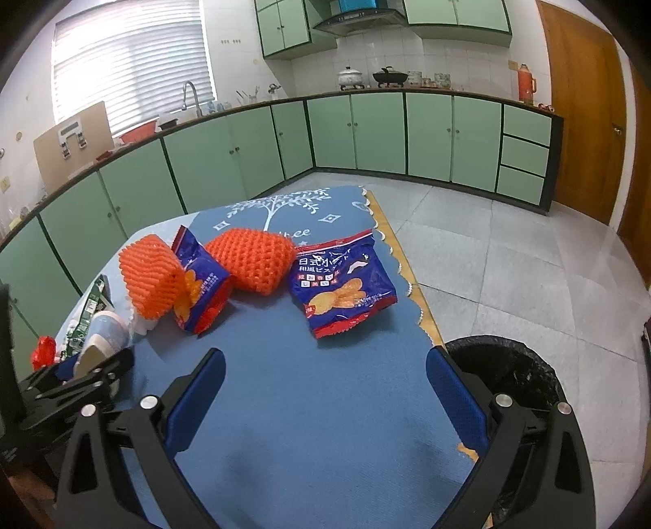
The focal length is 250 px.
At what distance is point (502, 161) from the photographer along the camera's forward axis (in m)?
1.292

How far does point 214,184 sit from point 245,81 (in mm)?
1350

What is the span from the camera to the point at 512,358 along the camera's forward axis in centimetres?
35.2

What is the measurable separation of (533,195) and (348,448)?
6.575 feet

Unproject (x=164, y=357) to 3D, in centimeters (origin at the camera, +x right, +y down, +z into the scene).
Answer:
(-15.5, 7.7, 19.4)

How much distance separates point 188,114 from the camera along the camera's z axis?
1.431 meters

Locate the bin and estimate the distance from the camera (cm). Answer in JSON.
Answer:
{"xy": [509, 374], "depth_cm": 35.8}

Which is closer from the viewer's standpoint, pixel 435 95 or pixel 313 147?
pixel 435 95

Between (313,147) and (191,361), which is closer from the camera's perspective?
(191,361)

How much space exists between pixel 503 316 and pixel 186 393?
0.994 m

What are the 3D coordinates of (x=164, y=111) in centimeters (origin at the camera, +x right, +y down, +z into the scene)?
(-131.3, -134.2, 136.2)

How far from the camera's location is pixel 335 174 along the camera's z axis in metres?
2.213

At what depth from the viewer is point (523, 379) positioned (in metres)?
0.331

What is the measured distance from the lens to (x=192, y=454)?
0.124 m

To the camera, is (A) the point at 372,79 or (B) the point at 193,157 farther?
(A) the point at 372,79

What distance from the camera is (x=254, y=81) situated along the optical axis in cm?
188.3

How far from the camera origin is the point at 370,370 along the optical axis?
171 mm

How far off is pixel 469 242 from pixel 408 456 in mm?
1272
